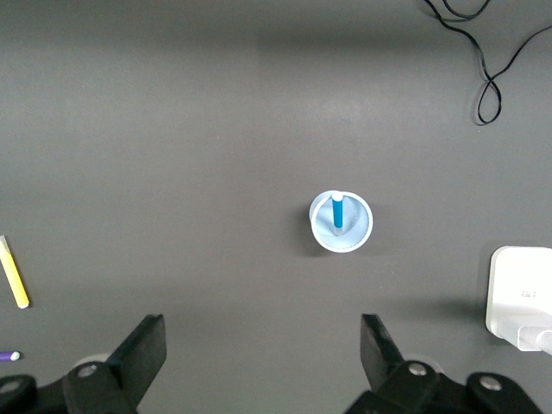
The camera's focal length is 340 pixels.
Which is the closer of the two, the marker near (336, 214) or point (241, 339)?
The marker near (336, 214) is closer.
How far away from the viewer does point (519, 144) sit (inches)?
22.9 in or so.
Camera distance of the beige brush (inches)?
This photo doesn't show any beige brush.
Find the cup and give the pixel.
(359, 230)
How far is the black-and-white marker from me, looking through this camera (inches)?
I don't see any black-and-white marker in this image.
